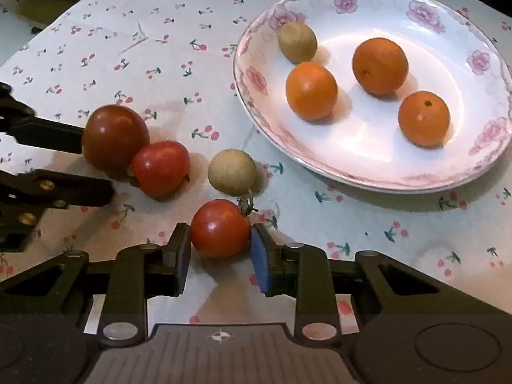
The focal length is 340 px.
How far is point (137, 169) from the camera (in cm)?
17.8
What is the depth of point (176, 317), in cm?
14.9
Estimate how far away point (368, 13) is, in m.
0.230
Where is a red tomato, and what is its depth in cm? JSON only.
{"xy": [218, 231], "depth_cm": 13.3}
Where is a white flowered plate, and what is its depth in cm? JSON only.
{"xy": [360, 148], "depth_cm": 17.9}
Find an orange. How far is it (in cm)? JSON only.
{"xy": [310, 84], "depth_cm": 17.8}
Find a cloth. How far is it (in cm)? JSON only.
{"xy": [150, 45], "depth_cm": 27.9}
